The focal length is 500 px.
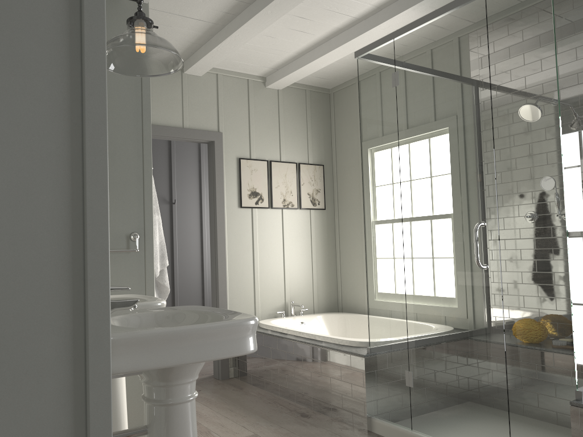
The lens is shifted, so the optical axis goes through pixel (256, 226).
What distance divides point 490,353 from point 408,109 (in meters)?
1.36

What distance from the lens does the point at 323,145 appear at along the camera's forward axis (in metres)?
5.17

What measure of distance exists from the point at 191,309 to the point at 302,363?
6.17ft

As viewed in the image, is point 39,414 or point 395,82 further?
point 395,82

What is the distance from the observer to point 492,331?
2392 millimetres

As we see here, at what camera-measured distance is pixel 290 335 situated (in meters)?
3.85

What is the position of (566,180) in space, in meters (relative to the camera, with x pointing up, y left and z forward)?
(0.19, -1.30, 2.12)

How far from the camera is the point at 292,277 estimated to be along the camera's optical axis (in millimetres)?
4865

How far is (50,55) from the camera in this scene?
3.79 feet

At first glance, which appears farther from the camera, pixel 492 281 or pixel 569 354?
pixel 492 281

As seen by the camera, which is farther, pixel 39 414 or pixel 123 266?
pixel 123 266

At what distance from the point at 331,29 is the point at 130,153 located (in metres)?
1.88

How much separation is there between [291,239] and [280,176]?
2.03 feet

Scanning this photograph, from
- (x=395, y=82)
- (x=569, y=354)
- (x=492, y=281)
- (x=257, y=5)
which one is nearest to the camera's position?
(x=569, y=354)

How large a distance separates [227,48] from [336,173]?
1.86 meters

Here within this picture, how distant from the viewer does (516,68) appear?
2.29m

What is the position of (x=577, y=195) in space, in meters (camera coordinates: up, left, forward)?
(0.13, -1.38, 2.16)

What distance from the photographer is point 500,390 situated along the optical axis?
2359mm

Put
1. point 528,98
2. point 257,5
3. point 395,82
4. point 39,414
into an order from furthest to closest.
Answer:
1. point 257,5
2. point 395,82
3. point 528,98
4. point 39,414

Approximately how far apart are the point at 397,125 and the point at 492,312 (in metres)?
1.16

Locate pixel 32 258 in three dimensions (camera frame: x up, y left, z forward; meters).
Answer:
(-0.07, 0.49, 1.11)

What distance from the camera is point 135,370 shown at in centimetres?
137

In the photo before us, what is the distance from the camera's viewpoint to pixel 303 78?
16.1ft
